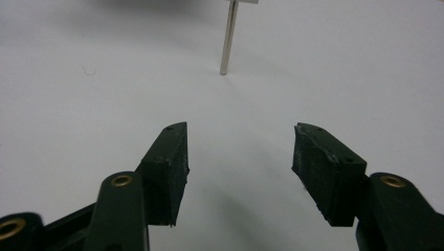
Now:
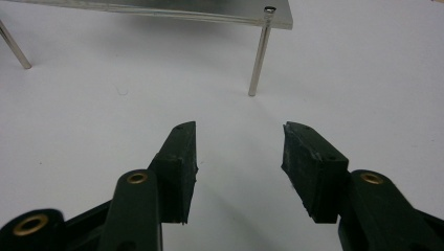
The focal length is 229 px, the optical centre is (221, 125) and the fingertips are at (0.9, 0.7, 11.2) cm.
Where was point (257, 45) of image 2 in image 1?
[225, 22]
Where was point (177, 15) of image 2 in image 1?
out of view
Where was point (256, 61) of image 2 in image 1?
[225, 39]
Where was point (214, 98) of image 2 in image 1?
[186, 78]
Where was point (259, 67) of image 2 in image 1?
[228, 45]
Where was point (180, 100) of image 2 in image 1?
[152, 81]
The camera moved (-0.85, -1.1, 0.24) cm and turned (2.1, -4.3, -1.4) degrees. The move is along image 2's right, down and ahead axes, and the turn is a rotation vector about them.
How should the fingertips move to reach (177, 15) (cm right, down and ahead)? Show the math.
In image 1: out of view, so can't triangulate
Depth ≈ 14.5 cm
Right of the camera = (x - centre x) * depth / focal length = (177 - 221) * 14.5 / 229 = -2.8 cm
Down from the camera = (y - centre y) * depth / focal length = (15 - 125) * 14.5 / 229 = -7.0 cm
From the fingertips = (right, down, depth) - fingertips = (-2.8, -7.0, 14.5) - (0.9, 0.7, 11.2) = (-3.7, -7.7, 3.3) cm
Would closing now pinch that exact spot? no
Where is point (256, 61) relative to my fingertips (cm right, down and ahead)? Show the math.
In image 1: (225, 39)
Lens distortion: small
With the camera's turn undone = (225, 39) rotated by (-2.1, 4.3, 1.4) degrees = (244, 48)
Parallax in y = 48 - 61 = -13 px
Pixels from centre = 48 - 125 = -77 px
Depth = (focal length * move down - pixels from centre * move ahead) / parallax = (229 * (-1.1) - (-77) * 0.24) / (-13) = (-251.9 - (-18.48)) / (-13) = -233.42 / (-13) = 18.0 cm
Right of the camera = (x - centre x) * depth / focal length = (256 - 221) * 18.0 / 229 = 2.8 cm
Down from the camera = (y - centre y) * depth / focal length = (61 - 125) * 18.0 / 229 = -5.0 cm
From the fingertips = (right, down, depth) - fingertips = (2.8, -5.0, 18.0) - (0.9, 0.7, 11.2) = (1.9, -5.7, 6.8) cm
Would closing now pinch that exact spot? no
